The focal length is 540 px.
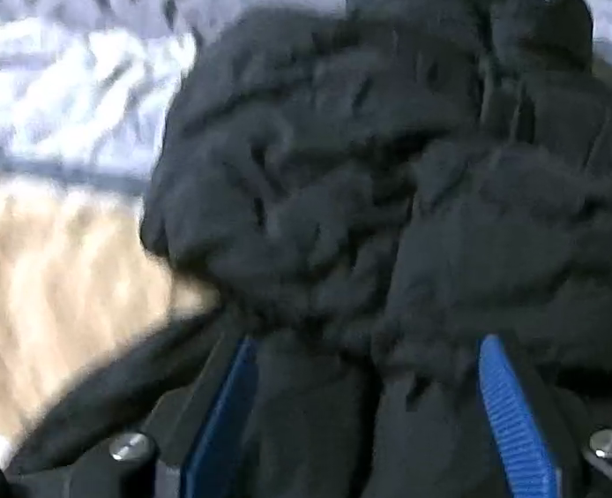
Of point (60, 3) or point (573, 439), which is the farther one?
point (60, 3)

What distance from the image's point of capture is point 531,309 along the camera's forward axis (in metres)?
0.253

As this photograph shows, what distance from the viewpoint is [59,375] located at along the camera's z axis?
0.912 feet

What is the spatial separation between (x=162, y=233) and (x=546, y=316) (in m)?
0.209

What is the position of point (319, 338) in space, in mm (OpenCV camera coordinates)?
(6, 45, 268)

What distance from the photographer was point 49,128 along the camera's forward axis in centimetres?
38.4

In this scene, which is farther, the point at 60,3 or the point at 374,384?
the point at 60,3

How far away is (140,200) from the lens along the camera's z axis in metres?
0.362

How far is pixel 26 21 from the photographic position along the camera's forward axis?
1.507 feet

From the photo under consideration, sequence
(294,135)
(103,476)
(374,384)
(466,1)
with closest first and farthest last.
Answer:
(103,476) < (374,384) < (294,135) < (466,1)

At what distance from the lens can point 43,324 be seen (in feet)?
0.966

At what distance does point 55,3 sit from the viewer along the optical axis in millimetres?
489

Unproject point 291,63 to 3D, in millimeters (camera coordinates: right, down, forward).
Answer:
(-11, -122, 344)

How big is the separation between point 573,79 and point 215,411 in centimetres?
52.4

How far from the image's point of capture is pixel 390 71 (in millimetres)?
337

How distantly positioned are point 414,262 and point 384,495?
115mm

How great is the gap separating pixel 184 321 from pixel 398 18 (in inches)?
15.17

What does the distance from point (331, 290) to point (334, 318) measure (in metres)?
0.014

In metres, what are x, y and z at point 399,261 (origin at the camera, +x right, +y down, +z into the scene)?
(0.046, 0.007, 0.269)

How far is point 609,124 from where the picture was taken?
1.455 ft

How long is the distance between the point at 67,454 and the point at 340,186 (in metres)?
0.190

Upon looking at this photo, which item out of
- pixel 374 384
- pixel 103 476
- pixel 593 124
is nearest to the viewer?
pixel 103 476

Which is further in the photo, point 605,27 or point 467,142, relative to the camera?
point 605,27
